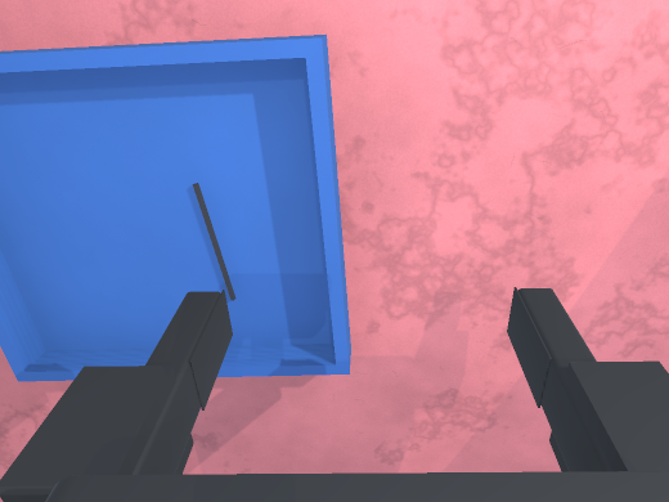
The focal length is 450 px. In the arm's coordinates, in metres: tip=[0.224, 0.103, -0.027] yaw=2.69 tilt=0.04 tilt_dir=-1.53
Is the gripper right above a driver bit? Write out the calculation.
Driver bit: pixel (214, 240)
Spot straight below the gripper: (370, 217)
Error right in the picture ≈ -0.076 m
Error up in the picture ≈ -0.009 m
Picture right, in the arm's axes = (cos(yaw), sin(yaw)) = (cos(2.69), sin(2.69)) = (-0.900, 0.436)
Picture up, in the arm's axes = (-sin(yaw), cos(yaw)) = (-0.436, -0.900)
Move = error right × picture right + error up × picture up = -0.076 × (-0.900, 0.436) + (-0.009) × (-0.436, -0.900) = (0.072, -0.025) m
Target = tip + move = (0.224, 0.103) + (0.072, -0.025) = (0.296, 0.078) m
Length of the move = √(0.072² + (-0.025)²) = 0.076 m
Lined up (within 0.02 m)? 0.076 ≥ 0.02, so no
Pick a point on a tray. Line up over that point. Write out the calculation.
Tray: pixel (124, 209)
Spot straight below the gripper: (370, 217)
Error right in the picture ≈ -0.118 m
Error up in the picture ≈ 0.006 m
Picture right, in the arm's axes = (cos(yaw), sin(yaw)) = (cos(2.69), sin(2.69)) = (-0.900, 0.436)
Picture up, in the arm's axes = (-sin(yaw), cos(yaw)) = (-0.436, -0.900)
Move = error right × picture right + error up × picture up = -0.118 × (-0.900, 0.436) + 0.006 × (-0.436, -0.900) = (0.104, -0.057) m
Target = tip + move = (0.224, 0.103) + (0.104, -0.057) = (0.328, 0.046) m
Length of the move = √(0.104² + (-0.057)²) = 0.119 m
Already lined up (within 0.02 m)? 0.119 ≥ 0.02, so no
